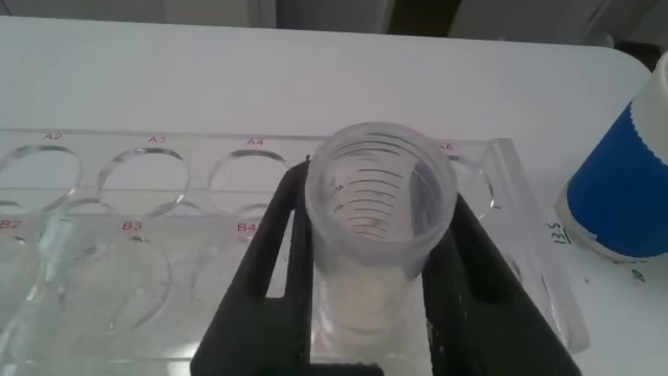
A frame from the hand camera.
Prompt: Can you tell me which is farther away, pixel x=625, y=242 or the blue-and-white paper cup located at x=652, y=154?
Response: pixel x=625, y=242

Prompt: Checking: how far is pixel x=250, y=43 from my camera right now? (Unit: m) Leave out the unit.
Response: 0.272

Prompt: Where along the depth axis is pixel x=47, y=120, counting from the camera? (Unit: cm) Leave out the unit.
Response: 22.0

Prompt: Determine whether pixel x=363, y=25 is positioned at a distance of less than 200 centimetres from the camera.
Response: Yes

